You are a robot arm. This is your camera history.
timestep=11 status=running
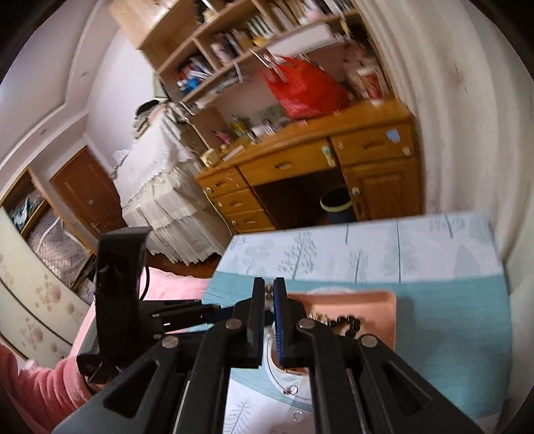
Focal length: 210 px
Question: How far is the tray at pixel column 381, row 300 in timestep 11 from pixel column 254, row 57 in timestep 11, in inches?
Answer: Looks like 45.2 inches.

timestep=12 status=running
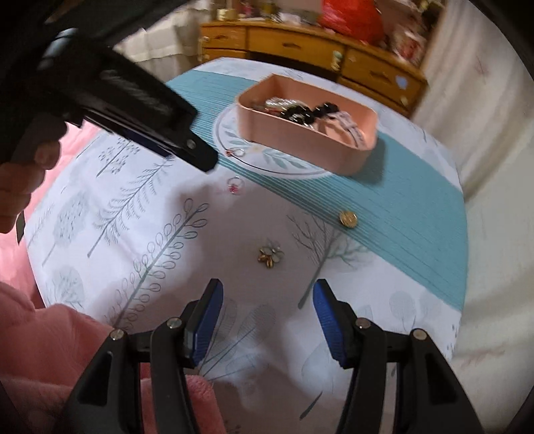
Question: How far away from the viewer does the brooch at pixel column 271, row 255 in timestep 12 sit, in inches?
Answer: Close to 7.0 inches.

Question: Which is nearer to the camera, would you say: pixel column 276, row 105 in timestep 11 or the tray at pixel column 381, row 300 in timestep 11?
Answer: Going with the tray at pixel column 381, row 300 in timestep 11.

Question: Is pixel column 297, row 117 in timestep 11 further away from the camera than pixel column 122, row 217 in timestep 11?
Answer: no

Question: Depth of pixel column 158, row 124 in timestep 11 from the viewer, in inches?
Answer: Estimated at 43.4 inches.

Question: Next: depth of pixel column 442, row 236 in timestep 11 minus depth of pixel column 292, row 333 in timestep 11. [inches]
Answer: Pixel column 442, row 236 in timestep 11 is farther by 8.0 inches.

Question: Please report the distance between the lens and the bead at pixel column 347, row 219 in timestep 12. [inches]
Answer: Maybe 7.7 inches.

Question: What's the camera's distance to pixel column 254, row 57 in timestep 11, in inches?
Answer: Close to 30.6 inches.

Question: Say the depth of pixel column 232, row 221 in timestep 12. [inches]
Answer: Maybe 7.5 inches.

